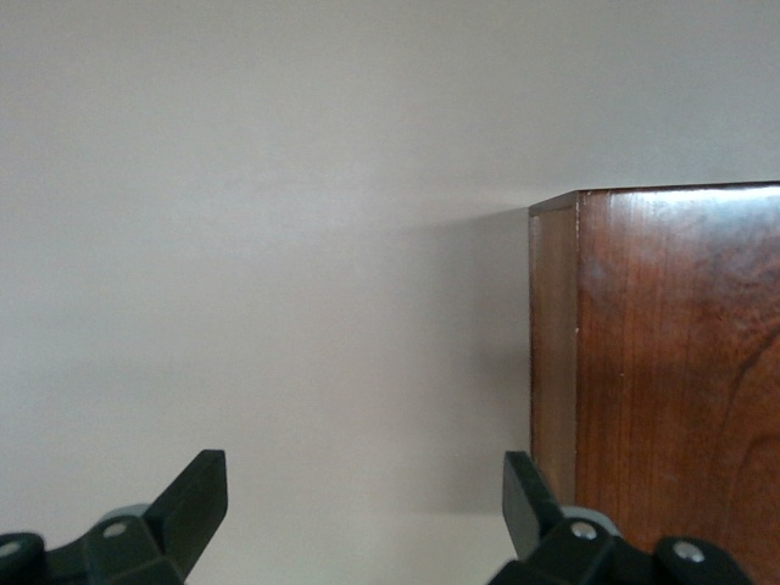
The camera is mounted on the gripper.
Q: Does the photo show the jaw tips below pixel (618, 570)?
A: no
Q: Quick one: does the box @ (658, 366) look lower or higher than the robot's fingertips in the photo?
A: higher
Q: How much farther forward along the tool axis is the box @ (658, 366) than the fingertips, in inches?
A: 8.6 in
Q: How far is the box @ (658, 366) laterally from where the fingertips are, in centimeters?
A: 22.6 cm right
